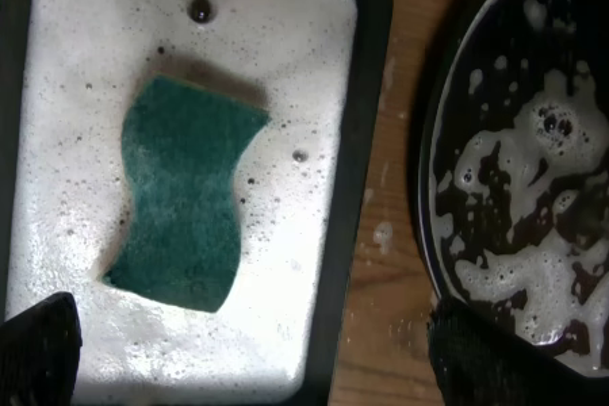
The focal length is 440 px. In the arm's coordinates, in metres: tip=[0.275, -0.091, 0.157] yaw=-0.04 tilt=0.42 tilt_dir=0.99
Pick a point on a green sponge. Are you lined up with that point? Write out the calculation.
Green sponge: pixel (188, 190)
Where the gripper would land: (193, 201)
Offset right in the image ≈ -0.002 m
Offset up in the image ≈ 0.005 m
Image right, in the arm's axes = (cos(yaw), sin(yaw)) = (cos(-0.04), sin(-0.04)) = (0.999, -0.040)
Image up, in the arm's axes = (-sin(yaw), cos(yaw)) = (0.040, 0.999)
Move = offset right × image right + offset up × image up = -0.002 × (0.999, -0.040) + 0.005 × (0.040, 0.999) = (-0.002, 0.005) m
Goal = tip + move = (0.275, -0.091) + (-0.002, 0.005) = (0.273, -0.086) m
Distance to move = √((-0.002)² + 0.005²) = 0.005 m
Lined up (within 0.02 m)? 0.005 < 0.02, so yes
